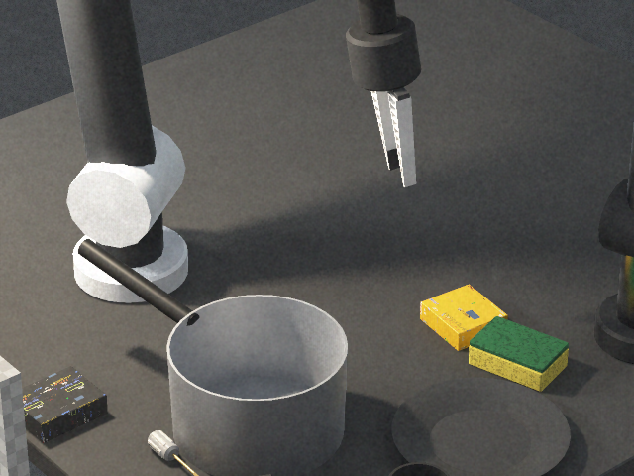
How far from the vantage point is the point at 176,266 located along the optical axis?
274.6 cm

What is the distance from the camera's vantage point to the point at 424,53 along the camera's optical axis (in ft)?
10.758

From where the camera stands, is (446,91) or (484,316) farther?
(446,91)

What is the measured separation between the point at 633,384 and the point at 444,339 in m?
0.234

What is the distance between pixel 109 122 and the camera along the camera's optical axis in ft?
8.634

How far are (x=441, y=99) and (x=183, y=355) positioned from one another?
0.786 m

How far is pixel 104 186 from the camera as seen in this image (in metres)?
2.659

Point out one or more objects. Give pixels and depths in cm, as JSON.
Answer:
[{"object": "plate", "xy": [481, 428], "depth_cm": 252.2}, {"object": "sponge", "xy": [518, 353], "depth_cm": 259.3}]

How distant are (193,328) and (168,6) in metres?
2.676

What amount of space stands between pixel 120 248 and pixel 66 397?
0.850 feet

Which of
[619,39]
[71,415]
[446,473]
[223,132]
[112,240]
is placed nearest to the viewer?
[446,473]

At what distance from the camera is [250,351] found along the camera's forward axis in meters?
2.586

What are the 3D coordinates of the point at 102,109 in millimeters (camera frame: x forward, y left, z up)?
(2622, 252, 151)

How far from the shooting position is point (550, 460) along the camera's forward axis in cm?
245.6

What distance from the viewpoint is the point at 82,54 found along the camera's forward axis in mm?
2590

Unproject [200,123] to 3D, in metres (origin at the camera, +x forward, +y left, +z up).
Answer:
(3.105, 0.162, 0.159)

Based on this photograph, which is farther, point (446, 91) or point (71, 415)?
point (446, 91)

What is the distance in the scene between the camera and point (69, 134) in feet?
10.102
